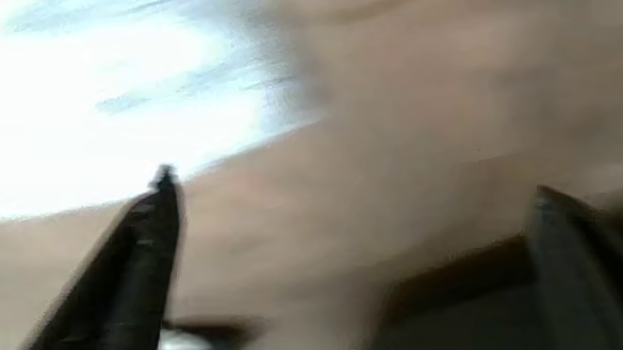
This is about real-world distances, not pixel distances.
The segment joining point column 351, row 149 and point column 508, row 33 has a length of 10.0 centimeters.
The segment joining point column 400, row 106 and point column 424, row 67 has a length of 2.9 centimeters.
From the viewpoint of this photo, point column 400, row 106 is 32.7 centimeters away.
Point column 424, row 67 sits 30.3 centimeters from the camera.
The vector from point column 202, row 55 to point column 41, row 150 has a length of 10.1 centimeters.
Relative to the camera, point column 508, row 33 sits at a depth of 28.9 centimeters.
Between point column 202, row 55 and point column 41, row 150, the nearer to the camera turns out to be point column 202, row 55.
Judging by eye, point column 485, row 25 is 28.3 centimeters from the camera.
